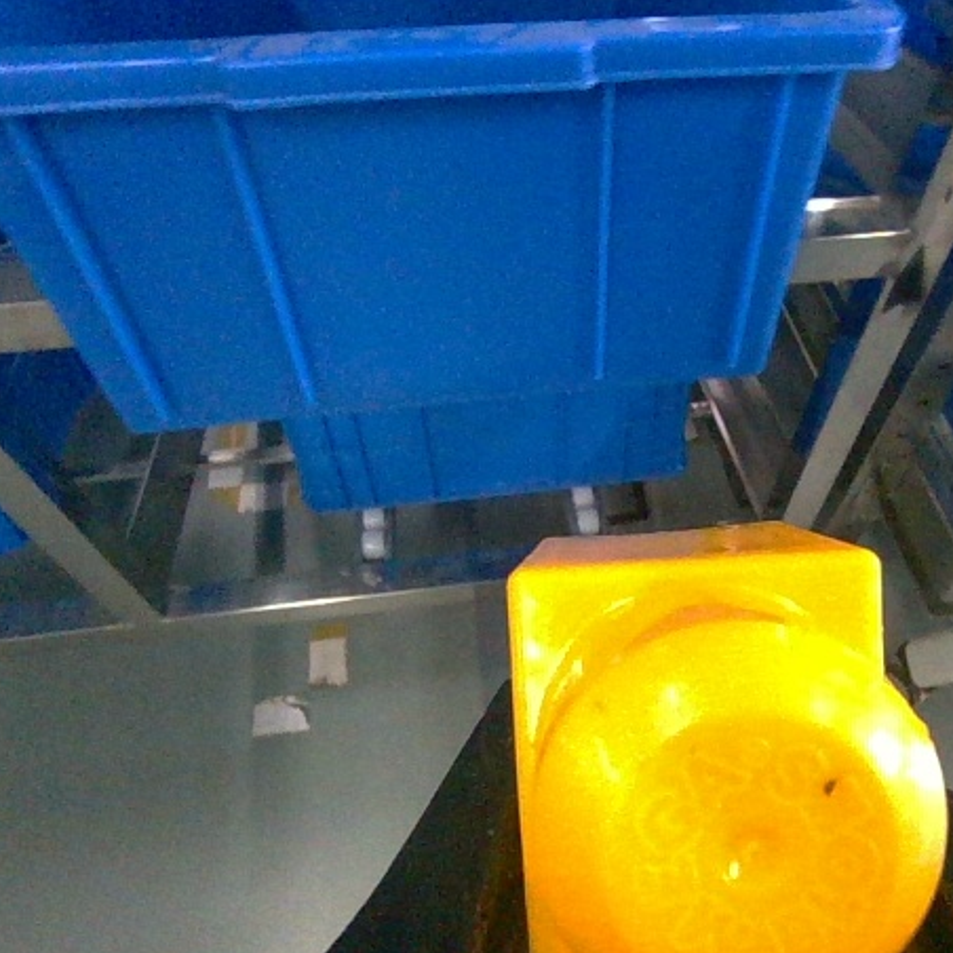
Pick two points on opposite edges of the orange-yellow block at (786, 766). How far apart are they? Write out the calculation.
True span ≈ 3.5 cm
Opposite edges: (517, 766), (941, 766)
Apparent span = 941 - 517 = 424 px
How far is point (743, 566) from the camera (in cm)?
7.2
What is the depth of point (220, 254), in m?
0.331
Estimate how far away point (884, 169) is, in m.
0.553
